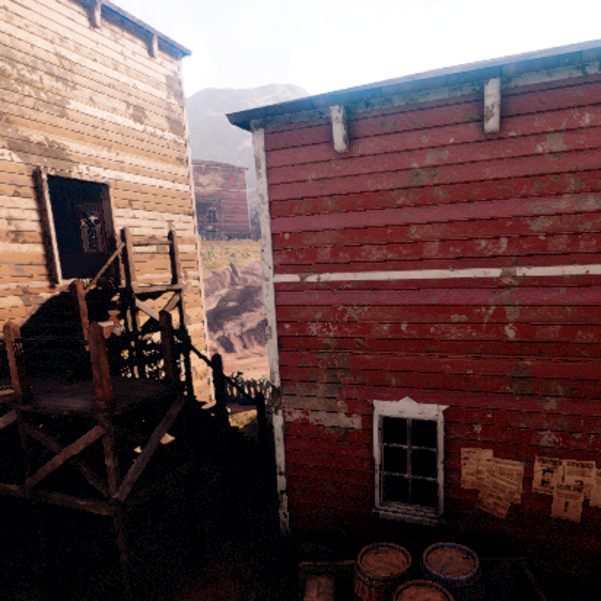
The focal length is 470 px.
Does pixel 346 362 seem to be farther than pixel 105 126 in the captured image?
No

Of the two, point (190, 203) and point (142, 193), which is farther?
point (190, 203)

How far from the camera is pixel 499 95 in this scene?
512 cm

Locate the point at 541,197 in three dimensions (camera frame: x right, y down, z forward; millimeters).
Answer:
(2686, -1123, 5123)

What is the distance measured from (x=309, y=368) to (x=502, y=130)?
12.4 feet

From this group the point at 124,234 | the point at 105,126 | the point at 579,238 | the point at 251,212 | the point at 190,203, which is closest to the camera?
the point at 579,238

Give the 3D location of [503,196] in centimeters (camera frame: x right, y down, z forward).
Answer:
(232, -116, 527)

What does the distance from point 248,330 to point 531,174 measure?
24879 mm

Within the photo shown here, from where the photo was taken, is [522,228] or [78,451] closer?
[522,228]

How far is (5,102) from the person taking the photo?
9.60m

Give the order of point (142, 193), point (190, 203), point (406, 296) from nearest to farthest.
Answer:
1. point (406, 296)
2. point (142, 193)
3. point (190, 203)

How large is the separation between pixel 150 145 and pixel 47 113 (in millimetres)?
2909

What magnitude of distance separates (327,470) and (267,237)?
3.44 metres

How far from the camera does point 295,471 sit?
6.83m

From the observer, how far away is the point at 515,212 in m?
5.24

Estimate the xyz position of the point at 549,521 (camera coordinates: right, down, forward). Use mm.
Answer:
(3099, 2745, 5324)

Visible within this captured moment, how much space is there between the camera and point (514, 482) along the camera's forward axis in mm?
5448

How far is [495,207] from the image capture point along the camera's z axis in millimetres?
5334

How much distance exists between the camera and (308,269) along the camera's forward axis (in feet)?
21.1

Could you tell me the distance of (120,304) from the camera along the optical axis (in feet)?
30.8

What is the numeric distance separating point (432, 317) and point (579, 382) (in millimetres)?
1846

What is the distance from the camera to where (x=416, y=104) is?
18.4ft

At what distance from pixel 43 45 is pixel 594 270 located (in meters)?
11.0
